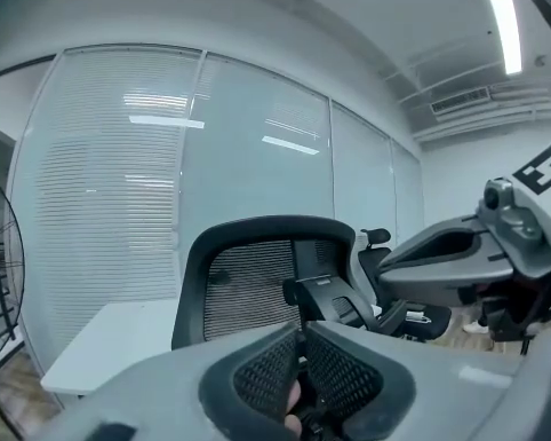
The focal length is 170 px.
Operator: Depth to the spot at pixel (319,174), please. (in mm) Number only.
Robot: 1261
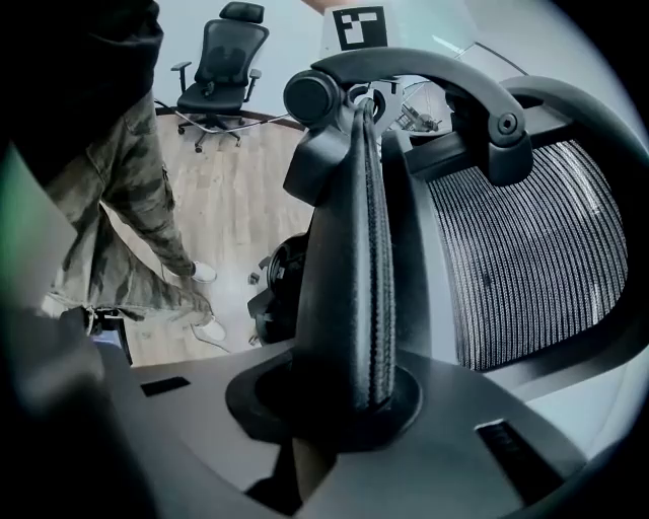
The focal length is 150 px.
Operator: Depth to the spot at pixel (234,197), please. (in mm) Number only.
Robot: 1004
